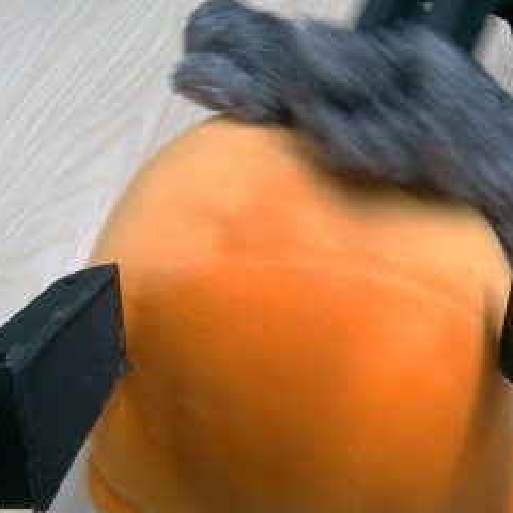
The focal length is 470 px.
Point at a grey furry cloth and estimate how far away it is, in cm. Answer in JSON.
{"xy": [409, 120], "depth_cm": 10.7}
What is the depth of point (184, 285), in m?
0.092
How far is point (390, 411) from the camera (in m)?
0.099
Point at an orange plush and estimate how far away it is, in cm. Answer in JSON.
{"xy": [313, 398], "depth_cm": 9.9}
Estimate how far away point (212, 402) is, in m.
0.088
